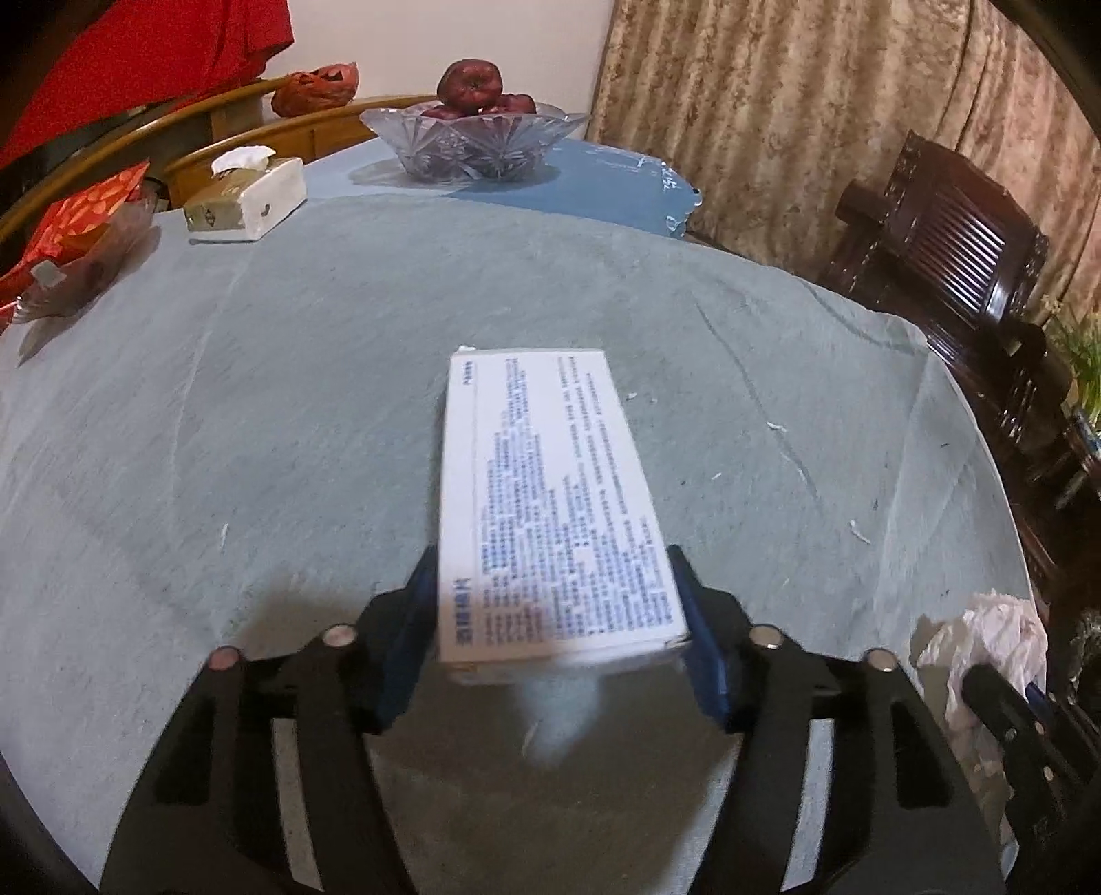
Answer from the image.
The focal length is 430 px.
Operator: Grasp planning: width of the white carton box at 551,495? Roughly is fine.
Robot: 6 centimetres
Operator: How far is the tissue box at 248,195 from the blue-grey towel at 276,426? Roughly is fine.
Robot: 28 centimetres
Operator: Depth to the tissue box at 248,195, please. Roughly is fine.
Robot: 24 centimetres
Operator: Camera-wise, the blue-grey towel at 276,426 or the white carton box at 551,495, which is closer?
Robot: The white carton box
